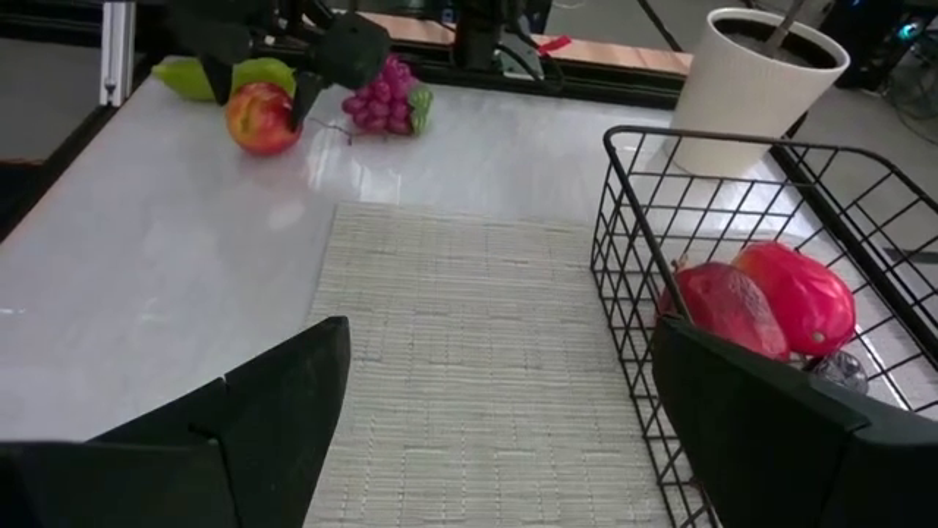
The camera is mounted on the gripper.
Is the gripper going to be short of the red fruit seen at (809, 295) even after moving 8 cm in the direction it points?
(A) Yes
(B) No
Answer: (A)
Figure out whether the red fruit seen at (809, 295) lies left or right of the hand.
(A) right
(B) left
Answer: (A)
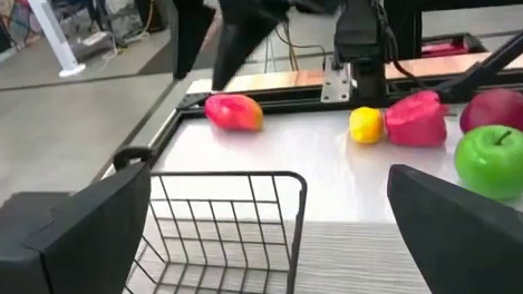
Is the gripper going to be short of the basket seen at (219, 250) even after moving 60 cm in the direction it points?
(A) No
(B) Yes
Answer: (A)
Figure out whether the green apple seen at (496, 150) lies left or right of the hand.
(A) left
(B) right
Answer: (B)
